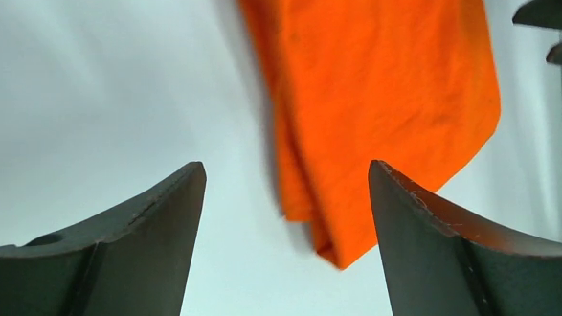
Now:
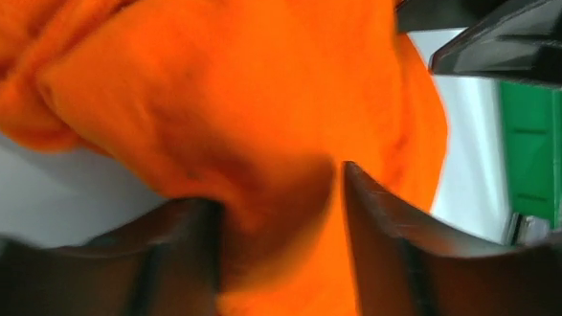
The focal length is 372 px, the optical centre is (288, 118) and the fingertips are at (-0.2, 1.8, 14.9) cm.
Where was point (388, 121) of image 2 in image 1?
[443, 74]
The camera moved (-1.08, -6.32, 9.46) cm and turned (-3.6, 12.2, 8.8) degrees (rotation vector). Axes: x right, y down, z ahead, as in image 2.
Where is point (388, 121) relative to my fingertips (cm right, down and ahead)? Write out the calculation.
Match in image 1: (443, 74)
Lens distortion: small
With the camera's turn undone = (443, 74) rotated by (3.6, -12.2, -8.8) degrees = (348, 37)
Parallax in y = 37 - 121 = -84 px
Pixels from centre = 37 - 118 = -81 px
Depth = (focal length × move down - pixels from centre × move ahead) / parallax = (372 × (-6.32) - (-81) × 9.46) / (-84) = (-2351.04 - (-766.26)) / (-84) = -1584.78 / (-84) = 18.9 cm
Right of the camera = (x - centre x) × depth / focal length = (388 - 288) × 18.9 / 372 = 5.1 cm
Down from the camera = (y - centre y) × depth / focal length = (121 - 118) × 18.9 / 372 = 0.2 cm
Offset = (right, down, depth) - fingertips = (5.1, 0.2, 18.9) - (-0.2, 1.8, 14.9) = (5.3, -1.6, 4.0) cm
If I closed now, would that point be between the fingertips? no
